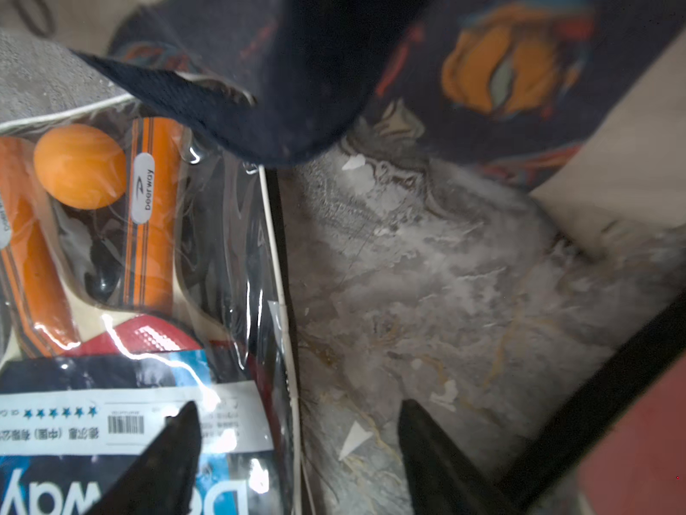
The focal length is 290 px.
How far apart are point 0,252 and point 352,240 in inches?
6.66

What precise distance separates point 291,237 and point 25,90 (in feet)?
0.630

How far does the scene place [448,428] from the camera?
0.449 ft

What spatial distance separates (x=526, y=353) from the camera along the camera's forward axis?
5.47 inches

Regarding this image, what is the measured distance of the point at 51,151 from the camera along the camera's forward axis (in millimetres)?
123

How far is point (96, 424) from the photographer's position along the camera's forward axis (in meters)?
0.116

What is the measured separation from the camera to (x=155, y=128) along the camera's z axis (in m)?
0.135

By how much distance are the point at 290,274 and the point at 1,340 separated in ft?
0.458

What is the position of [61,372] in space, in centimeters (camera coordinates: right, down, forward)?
(-13.0, 5.0, 11.7)

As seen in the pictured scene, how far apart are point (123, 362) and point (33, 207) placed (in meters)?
0.085

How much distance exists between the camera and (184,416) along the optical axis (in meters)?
0.074

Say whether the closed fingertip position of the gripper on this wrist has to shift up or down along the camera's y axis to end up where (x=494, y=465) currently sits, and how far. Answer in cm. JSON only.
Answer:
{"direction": "down", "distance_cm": 3.6}

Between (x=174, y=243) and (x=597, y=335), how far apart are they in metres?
0.197

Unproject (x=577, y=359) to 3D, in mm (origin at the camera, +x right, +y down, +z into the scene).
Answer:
(101, 41, 140)

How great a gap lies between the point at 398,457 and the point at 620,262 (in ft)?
0.414

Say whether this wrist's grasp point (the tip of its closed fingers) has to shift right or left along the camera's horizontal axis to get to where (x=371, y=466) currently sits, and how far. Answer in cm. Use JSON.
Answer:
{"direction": "right", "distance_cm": 2.4}

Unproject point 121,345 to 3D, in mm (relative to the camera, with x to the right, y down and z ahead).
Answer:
(-103, 38, 121)

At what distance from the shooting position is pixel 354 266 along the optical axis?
14.2 centimetres

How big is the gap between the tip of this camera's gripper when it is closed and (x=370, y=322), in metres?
0.055

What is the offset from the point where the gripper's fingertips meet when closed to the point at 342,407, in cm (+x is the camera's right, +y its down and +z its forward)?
(1.1, 1.7, 4.4)

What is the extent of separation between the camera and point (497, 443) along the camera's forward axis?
5.43 inches

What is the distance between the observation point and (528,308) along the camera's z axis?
14.0 centimetres
